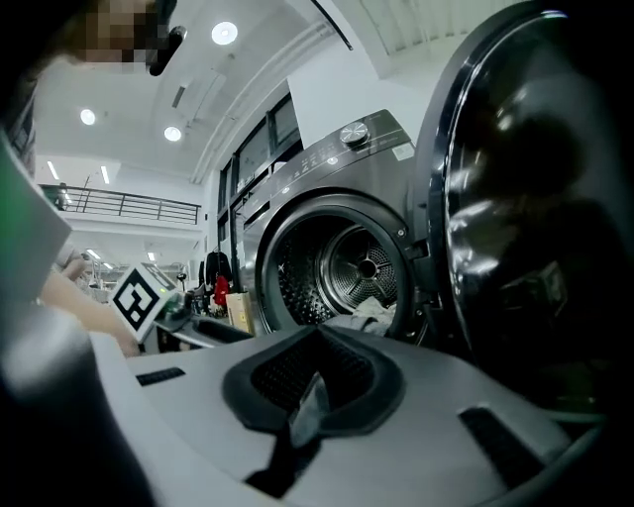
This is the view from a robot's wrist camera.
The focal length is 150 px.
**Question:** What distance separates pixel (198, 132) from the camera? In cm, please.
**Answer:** About 297 cm.

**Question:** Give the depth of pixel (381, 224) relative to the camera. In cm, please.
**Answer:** Around 26 cm.

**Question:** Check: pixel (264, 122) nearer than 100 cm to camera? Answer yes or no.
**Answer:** no

